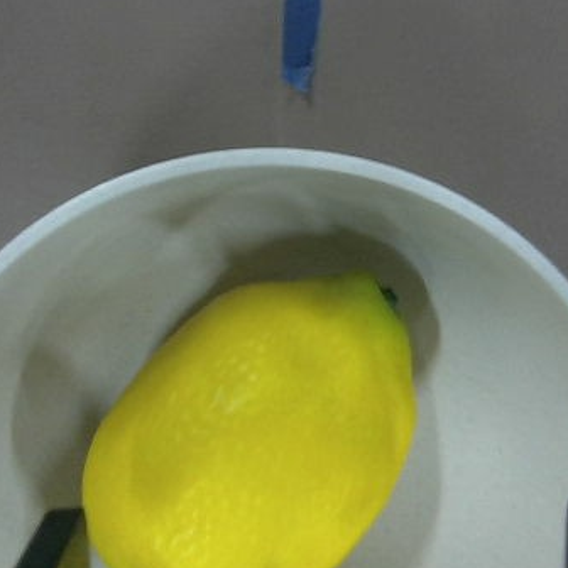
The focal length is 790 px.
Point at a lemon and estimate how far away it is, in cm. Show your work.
Pixel: (247, 457)
Endpoints: (161, 344), (351, 548)
Size in pixels = √((351 - 161)² + (548 - 344)²) = 279 px
True size ≈ 6.1 cm
Distance from the camera = focal length × true size / size in pixels = 790 × 6.1 / 279 = 17.3 cm
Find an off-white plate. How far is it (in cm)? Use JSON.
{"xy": [528, 416], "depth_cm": 18.5}
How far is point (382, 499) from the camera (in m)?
0.172
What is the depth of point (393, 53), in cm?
21.0
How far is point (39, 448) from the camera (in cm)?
19.5
